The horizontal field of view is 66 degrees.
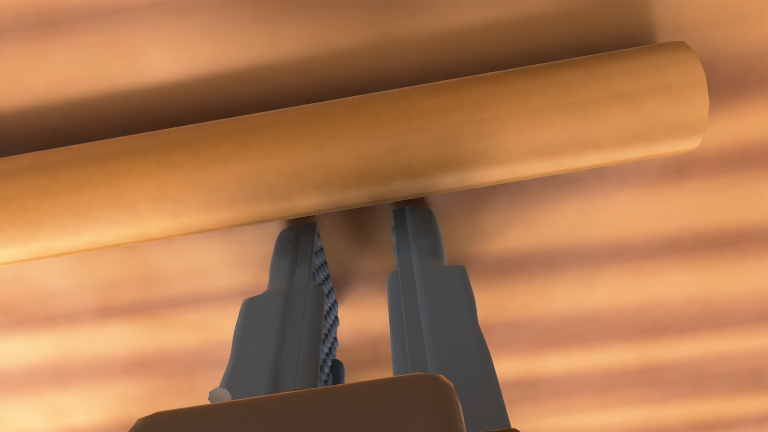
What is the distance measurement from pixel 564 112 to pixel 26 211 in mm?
110

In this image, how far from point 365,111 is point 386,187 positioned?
16mm

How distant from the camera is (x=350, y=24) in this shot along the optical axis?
129 millimetres

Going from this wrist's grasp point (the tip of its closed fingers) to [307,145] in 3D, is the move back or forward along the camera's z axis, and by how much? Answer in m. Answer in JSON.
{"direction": "back", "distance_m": 0.039}

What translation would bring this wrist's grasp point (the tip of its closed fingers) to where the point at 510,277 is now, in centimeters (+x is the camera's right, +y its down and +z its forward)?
(4.0, 0.5, 0.5)

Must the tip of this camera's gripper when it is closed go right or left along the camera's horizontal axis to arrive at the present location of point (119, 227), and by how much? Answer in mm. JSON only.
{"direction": "left", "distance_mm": 49}

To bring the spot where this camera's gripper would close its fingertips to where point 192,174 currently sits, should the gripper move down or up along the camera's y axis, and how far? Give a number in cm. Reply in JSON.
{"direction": "up", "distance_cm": 2.0}

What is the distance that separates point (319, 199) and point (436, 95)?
0.032 meters

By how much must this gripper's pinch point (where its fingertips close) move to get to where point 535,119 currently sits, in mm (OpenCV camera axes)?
(35, -30, -40)

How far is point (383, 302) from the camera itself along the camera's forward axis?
165mm

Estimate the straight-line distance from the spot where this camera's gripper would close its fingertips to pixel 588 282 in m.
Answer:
0.063

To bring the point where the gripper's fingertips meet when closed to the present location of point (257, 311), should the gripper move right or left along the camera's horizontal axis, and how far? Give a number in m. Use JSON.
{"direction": "left", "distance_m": 0.020}

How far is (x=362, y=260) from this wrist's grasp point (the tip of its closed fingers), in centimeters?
0.0

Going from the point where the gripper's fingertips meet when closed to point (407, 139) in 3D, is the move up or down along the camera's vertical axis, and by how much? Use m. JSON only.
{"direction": "up", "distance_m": 0.027}

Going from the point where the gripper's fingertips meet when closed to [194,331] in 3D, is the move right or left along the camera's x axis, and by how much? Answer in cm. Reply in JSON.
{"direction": "left", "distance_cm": 4.8}

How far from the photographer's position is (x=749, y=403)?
191 millimetres

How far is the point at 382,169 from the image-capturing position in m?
0.120

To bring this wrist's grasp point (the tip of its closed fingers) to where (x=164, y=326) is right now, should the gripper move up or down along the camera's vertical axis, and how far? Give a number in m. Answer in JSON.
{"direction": "down", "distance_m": 0.019}

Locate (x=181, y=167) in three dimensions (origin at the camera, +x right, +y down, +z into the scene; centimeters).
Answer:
(-4.1, -1.0, 12.0)

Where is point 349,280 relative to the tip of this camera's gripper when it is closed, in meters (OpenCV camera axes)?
(-0.004, 0.006, 0.003)
